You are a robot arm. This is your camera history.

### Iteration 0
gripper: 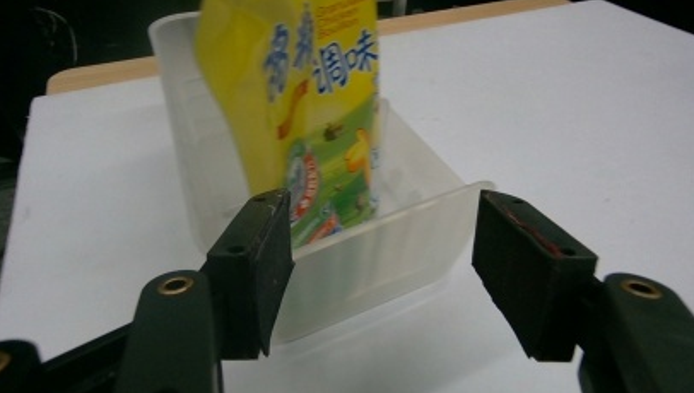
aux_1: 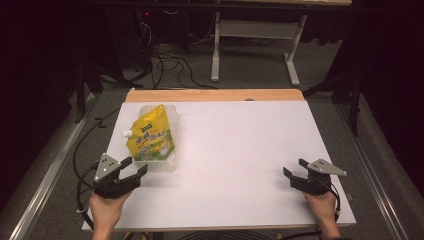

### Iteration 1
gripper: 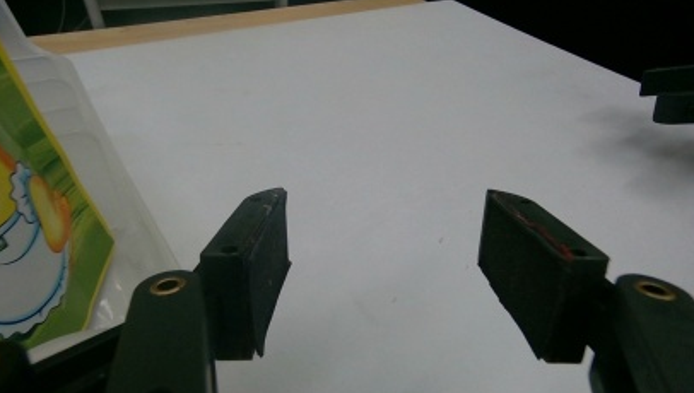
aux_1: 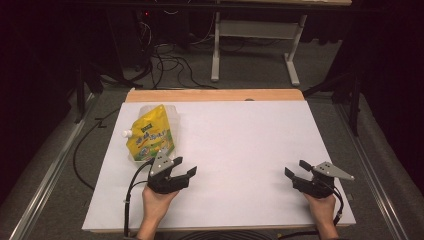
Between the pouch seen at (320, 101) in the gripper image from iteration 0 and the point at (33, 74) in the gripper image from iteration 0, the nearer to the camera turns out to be the pouch seen at (320, 101) in the gripper image from iteration 0.
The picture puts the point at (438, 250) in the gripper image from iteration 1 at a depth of 22.0 centimeters.
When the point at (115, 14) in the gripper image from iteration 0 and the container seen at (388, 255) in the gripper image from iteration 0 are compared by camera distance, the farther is the point at (115, 14) in the gripper image from iteration 0.
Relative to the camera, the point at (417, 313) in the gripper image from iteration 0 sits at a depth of 21.5 centimeters.
